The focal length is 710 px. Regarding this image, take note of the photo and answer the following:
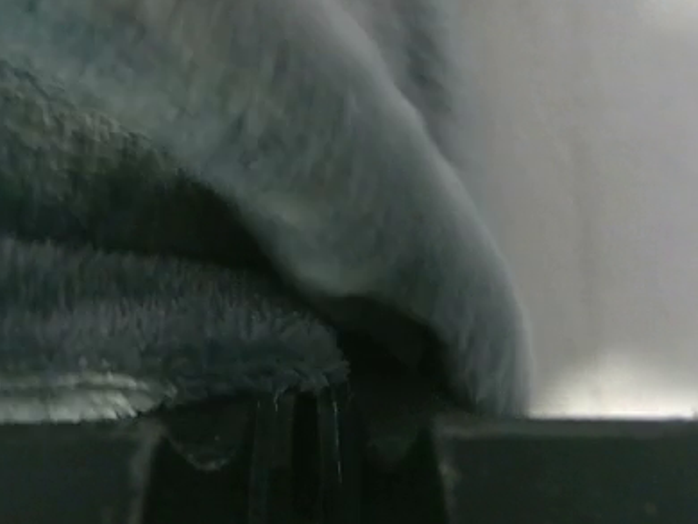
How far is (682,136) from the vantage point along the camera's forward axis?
10.6 cm

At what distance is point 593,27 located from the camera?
10.4cm

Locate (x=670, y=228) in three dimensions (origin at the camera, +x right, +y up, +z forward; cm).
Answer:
(5.1, 0.6, 11.4)

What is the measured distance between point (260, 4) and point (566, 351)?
8.6 centimetres

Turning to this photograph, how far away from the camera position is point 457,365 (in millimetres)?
105

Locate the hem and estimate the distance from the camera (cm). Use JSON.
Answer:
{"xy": [11, 396], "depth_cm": 9.4}

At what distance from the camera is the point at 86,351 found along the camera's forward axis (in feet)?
0.31

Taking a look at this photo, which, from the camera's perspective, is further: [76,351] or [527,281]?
[527,281]

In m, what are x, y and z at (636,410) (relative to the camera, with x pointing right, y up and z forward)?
(0.052, -0.027, 0.134)

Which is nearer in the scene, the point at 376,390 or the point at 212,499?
the point at 212,499

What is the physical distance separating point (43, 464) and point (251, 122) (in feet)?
0.20

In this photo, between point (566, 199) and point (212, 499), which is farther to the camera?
point (566, 199)

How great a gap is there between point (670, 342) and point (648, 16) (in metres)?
0.06

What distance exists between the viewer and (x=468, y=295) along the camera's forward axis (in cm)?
10.3

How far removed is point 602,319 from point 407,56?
5.8 centimetres

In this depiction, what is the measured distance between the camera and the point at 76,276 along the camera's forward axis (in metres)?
0.10

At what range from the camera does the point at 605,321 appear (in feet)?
0.42

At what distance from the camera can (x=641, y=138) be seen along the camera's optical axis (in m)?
0.11
